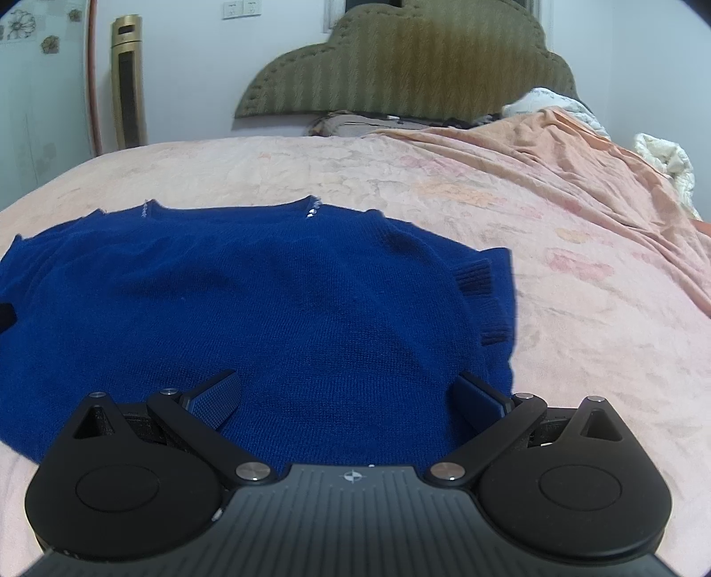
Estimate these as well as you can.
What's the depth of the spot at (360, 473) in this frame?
5.6cm

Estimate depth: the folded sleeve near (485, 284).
18.6cm

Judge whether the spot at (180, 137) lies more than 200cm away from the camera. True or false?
false

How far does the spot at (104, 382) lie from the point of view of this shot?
10.8cm

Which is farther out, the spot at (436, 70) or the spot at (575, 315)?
the spot at (436, 70)

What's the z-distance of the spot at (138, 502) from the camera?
4.0cm

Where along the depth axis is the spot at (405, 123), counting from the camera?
122.3cm

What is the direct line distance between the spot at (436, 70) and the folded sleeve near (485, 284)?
144.2cm

